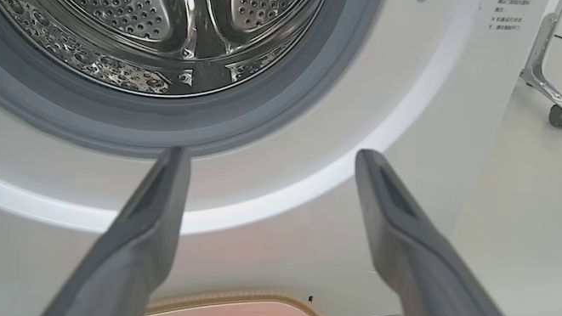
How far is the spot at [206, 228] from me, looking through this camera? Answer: About 37.2 cm
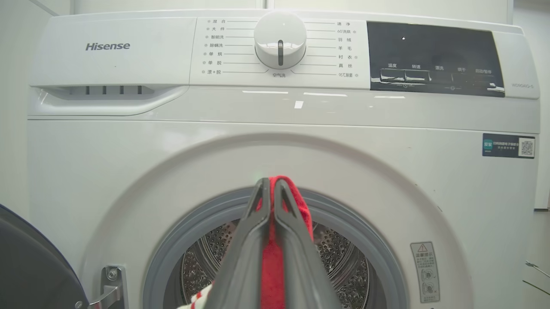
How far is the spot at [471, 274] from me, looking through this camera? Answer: About 20.7 cm
